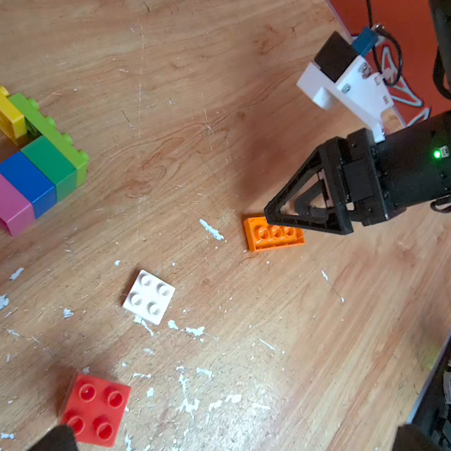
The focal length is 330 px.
Looking at this image, is the small white plate seen at (148, 297) too wide for a gripper whose fingers open to 2 centimetres? (Y/N)
Y

Should the red brick seen at (96, 409) be moved right or left so that it lands in the horizontal middle of the photo?
Right

Looking at the gripper camera image, is the red brick seen at (96, 409) wider than 5.6 centimetres? (Y/N)
N

